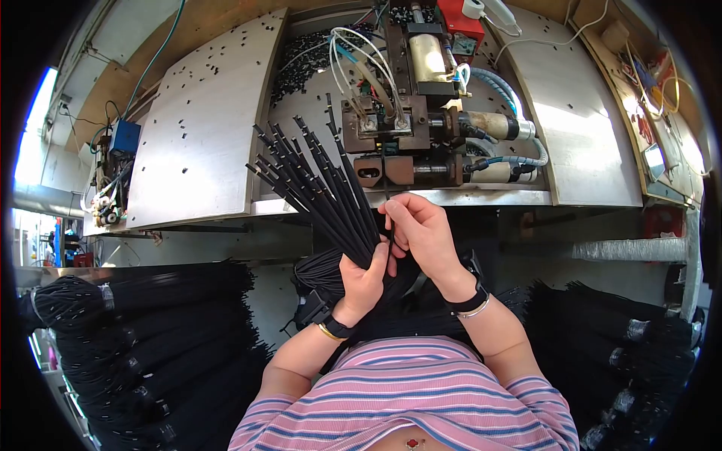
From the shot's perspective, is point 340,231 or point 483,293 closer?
point 340,231

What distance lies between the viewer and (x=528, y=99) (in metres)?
0.303

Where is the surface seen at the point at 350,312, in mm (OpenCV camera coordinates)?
(-25, 123, 329)

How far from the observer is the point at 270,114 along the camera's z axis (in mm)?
462

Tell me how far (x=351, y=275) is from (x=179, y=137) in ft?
1.685

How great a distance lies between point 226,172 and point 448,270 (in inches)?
15.23

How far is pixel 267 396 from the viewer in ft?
0.787

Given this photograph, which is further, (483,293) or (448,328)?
(448,328)

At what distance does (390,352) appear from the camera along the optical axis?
339mm

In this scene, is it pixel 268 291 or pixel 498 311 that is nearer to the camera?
pixel 498 311

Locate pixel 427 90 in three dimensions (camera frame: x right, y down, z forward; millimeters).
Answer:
(79, -184, 254)

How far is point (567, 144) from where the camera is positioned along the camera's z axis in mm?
281

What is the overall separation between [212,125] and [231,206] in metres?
0.201

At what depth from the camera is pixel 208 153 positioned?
1.175 feet

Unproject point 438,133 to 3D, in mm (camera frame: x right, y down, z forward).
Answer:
(99, -134, 290)

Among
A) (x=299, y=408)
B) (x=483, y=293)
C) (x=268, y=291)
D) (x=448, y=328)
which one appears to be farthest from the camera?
(x=268, y=291)

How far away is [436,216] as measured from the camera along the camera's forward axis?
269 mm

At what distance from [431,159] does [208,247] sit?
1448 mm

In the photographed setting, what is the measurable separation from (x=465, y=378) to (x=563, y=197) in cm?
31.6

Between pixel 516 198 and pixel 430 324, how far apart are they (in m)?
0.305

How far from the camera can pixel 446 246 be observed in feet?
0.866

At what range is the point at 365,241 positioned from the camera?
0.276 metres

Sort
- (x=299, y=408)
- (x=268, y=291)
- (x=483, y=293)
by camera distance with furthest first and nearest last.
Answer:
(x=268, y=291)
(x=483, y=293)
(x=299, y=408)
